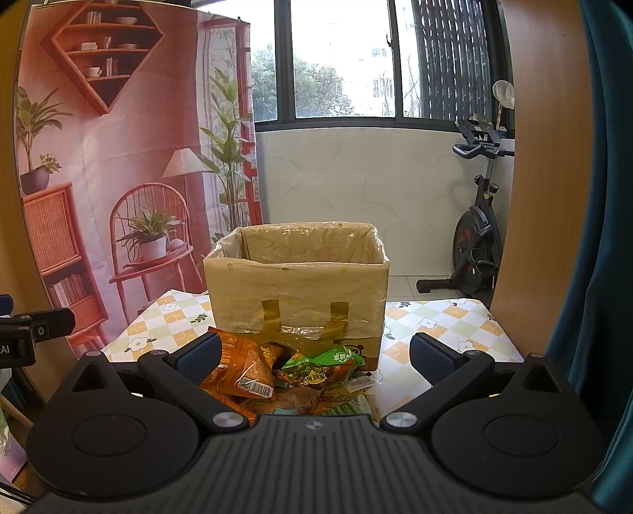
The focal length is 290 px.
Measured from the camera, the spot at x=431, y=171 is 167 centimeters away.
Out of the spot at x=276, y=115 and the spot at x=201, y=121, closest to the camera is the spot at x=201, y=121.
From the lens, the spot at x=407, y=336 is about 60 centimeters away.
